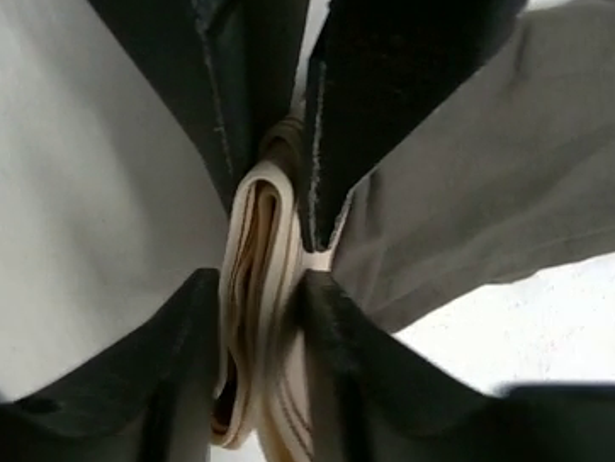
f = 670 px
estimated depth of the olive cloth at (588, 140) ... 22.2 cm
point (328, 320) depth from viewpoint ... 11.1 cm
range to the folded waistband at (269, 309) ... 13.5 cm
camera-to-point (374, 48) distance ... 8.4 cm
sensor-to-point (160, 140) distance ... 17.6 cm
